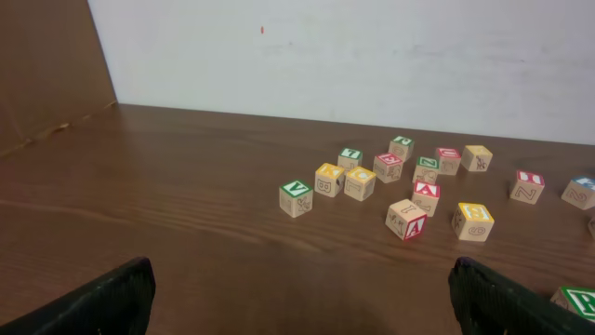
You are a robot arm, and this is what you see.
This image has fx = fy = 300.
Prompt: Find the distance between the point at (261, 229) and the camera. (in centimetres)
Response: 34.8 centimetres.

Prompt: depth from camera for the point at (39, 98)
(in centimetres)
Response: 52.2 centimetres.

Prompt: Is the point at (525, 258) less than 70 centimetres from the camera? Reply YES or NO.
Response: YES.

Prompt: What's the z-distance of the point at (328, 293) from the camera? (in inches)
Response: 10.9 inches.

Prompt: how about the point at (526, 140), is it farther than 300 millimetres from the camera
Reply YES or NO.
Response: YES.

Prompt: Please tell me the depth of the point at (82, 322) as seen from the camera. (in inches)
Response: 2.6 inches.

